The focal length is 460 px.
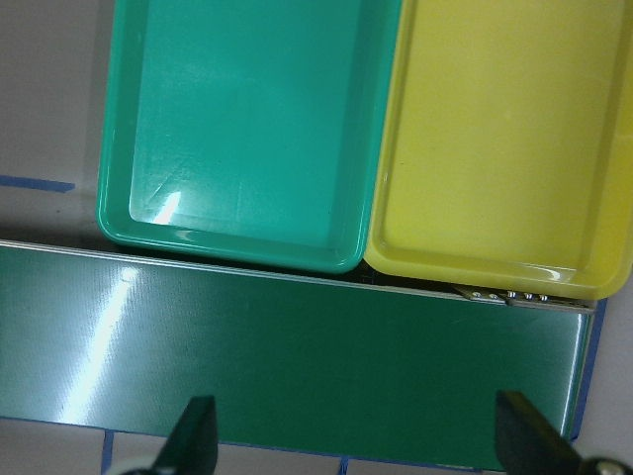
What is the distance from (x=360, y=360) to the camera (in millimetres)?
401

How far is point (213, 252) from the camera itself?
0.428 metres

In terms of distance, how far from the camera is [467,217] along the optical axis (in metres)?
0.457

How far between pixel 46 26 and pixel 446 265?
441 millimetres

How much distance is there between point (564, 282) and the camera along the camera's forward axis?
1.455 feet

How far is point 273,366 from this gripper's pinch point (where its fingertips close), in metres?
0.252

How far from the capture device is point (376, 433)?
0.408 m

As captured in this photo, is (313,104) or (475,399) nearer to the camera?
(475,399)

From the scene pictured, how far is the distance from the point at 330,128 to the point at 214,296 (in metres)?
0.192

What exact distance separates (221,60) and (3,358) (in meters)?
0.328

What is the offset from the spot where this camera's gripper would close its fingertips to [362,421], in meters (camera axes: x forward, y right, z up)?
(0.247, 0.027, -0.105)

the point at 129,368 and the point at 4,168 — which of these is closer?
the point at 129,368

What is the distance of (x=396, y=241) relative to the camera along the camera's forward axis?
45.7cm

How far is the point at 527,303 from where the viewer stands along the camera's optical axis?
1.309ft

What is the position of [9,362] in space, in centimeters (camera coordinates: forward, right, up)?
(39.5, -26.7, -10.8)

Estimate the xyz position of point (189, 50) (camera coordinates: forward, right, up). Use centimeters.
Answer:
(43.4, -12.2, 17.6)

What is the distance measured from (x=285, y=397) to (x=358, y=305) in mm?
104

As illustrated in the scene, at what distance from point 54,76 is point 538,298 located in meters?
0.495

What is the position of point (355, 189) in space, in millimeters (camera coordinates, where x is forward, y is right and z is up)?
(436, 35, 46)

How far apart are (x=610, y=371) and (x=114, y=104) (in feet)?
1.835

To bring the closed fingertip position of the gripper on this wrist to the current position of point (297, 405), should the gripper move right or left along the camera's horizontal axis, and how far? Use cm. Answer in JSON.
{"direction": "left", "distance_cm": 3.1}

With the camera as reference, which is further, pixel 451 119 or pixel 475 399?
pixel 451 119

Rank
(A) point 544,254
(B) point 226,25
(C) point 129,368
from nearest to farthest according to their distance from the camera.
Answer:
(C) point 129,368
(B) point 226,25
(A) point 544,254

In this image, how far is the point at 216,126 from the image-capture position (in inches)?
17.37

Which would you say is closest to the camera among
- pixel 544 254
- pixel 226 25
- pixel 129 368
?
pixel 129 368

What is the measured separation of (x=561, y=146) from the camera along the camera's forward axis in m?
0.451

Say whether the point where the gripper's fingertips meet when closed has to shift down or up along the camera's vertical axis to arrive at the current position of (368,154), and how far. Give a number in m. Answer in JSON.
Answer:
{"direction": "up", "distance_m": 0.133}
